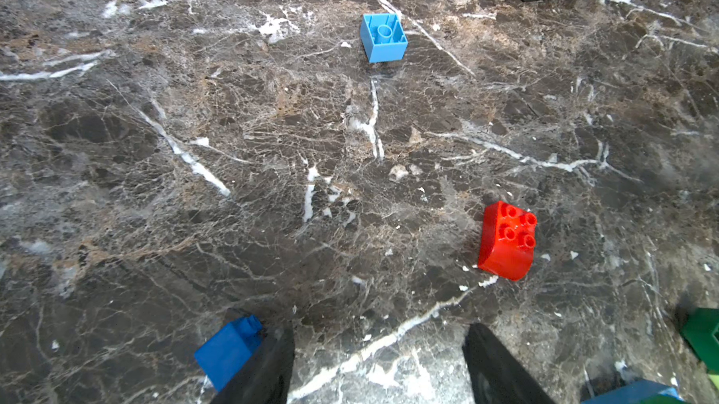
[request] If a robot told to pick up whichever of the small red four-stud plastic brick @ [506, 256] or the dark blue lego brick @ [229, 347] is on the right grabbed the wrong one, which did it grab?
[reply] the dark blue lego brick
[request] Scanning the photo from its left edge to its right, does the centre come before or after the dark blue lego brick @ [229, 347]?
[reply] after
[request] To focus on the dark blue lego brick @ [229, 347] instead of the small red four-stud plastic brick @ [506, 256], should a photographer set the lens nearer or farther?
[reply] nearer
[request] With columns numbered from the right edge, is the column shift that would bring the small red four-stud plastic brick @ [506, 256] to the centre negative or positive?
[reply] positive
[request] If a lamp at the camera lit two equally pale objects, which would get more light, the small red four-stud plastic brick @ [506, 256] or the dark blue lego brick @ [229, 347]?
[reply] the dark blue lego brick
